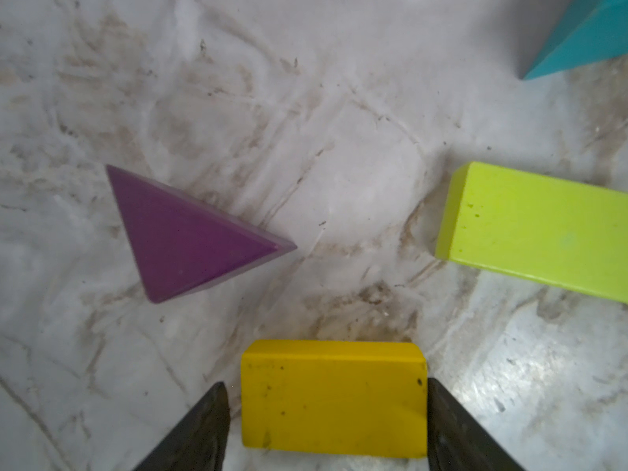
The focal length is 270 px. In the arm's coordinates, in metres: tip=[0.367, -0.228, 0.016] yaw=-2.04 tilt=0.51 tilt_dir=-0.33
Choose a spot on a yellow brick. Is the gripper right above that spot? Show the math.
Yellow brick: at (329, 396)
Spot straight below the gripper: (324, 393)
Offset right in the image ~ 0.002 m
Offset up in the image ~ 0.004 m
Image right, in the arm's axes = (cos(yaw), sin(yaw)) = (cos(-2.04), sin(-2.04)) = (-0.452, -0.892)
Image up, in the arm's axes = (-sin(yaw), cos(yaw)) = (0.892, -0.452)
Move = offset right * image right + offset up * image up = 0.002 * (-0.452, -0.892) + 0.004 * (0.892, -0.452) = (0.003, -0.004) m
Goal = tip + move = (0.367, -0.228) + (0.003, -0.004) = (0.370, -0.232) m
Length of the move = sqrt(0.003**2 + (-0.004)**2) = 0.005 m
Lined up (within 0.02 m)? 0.005 < 0.02, so yes
